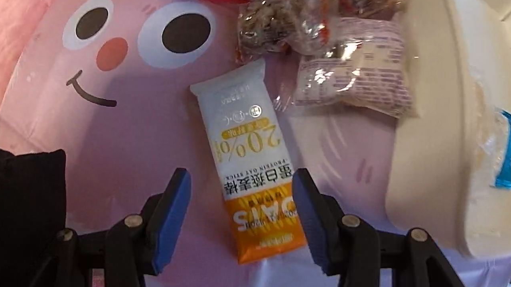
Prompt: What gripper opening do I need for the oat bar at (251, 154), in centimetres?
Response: 4.3 centimetres, roughly.

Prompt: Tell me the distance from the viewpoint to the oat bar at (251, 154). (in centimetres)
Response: It's roughly 14.0 centimetres from the lens.

